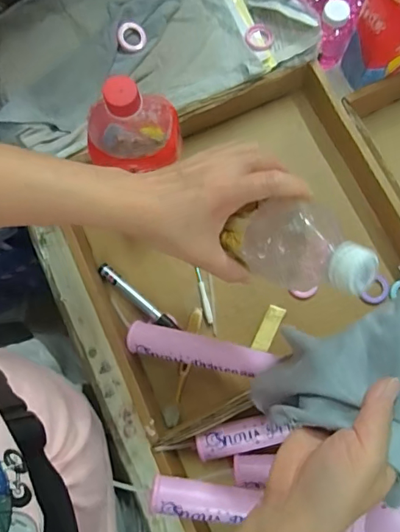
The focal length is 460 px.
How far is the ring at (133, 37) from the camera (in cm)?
60.3
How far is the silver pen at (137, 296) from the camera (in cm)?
56.3
